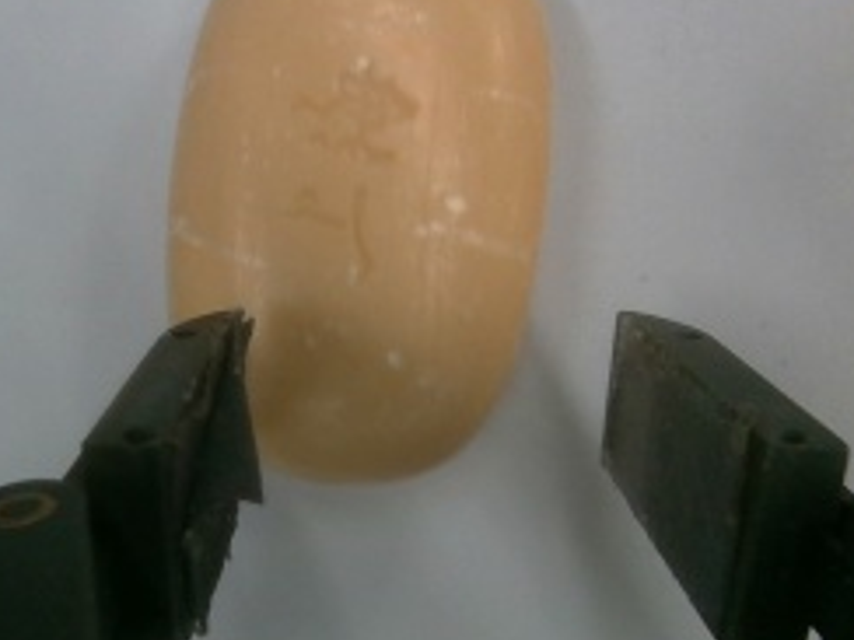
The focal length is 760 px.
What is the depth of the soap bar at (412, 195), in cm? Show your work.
True span ≈ 5.9 cm
Edge pixels: (172, 162), (543, 214)
Span in pixels = √((543 − 172)² + (214 − 162)²) = 375 px
Distance from the camera = focal length × true span ÷ span in pixels = 760 × 5.9 ÷ 375 = 12.0 cm
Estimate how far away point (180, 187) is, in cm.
12.2
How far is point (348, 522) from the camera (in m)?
0.14
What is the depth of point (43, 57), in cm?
14.0
